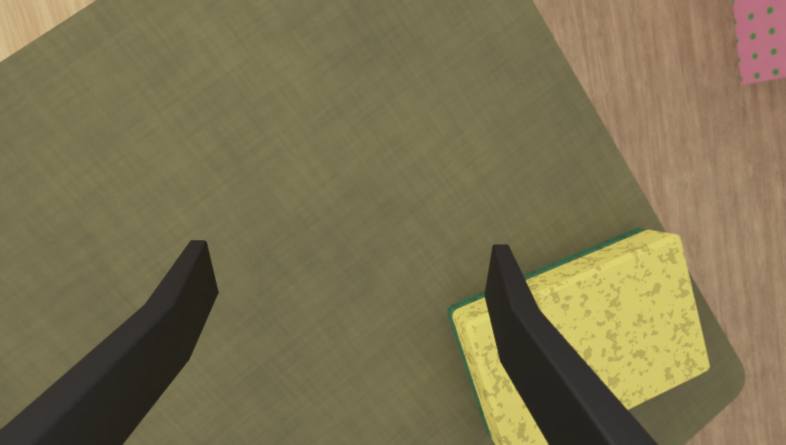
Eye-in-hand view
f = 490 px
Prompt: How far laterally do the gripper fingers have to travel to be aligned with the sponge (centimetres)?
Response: right 9.9

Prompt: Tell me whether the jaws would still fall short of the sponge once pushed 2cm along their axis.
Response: Yes

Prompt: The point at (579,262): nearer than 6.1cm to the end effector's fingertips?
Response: No

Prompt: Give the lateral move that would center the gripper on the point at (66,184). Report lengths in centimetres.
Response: left 10.9

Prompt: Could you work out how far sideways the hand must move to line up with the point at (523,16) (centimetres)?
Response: right 6.7

